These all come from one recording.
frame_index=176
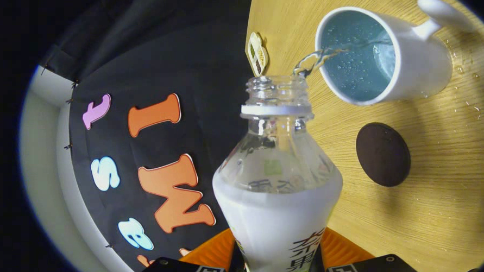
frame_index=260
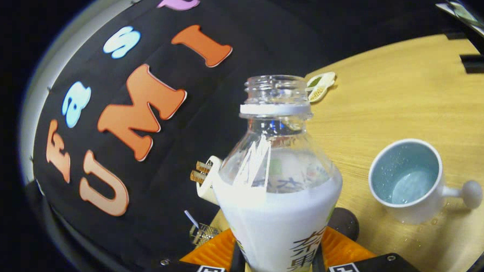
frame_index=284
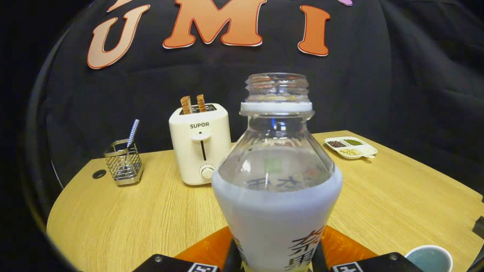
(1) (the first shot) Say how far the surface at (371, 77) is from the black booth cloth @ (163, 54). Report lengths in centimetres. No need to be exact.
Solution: 103cm
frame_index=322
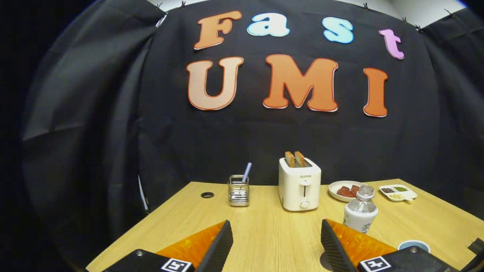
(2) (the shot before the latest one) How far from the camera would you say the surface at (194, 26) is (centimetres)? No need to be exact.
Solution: 48cm
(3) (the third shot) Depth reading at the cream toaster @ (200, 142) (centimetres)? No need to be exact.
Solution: 34cm
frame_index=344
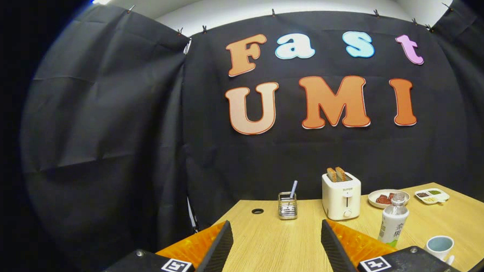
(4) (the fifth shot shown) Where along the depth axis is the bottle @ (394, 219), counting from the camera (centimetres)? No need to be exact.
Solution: 20cm
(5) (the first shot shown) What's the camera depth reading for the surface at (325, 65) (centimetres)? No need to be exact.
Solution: 13cm
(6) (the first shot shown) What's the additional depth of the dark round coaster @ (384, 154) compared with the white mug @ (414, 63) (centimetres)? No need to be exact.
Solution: 14cm
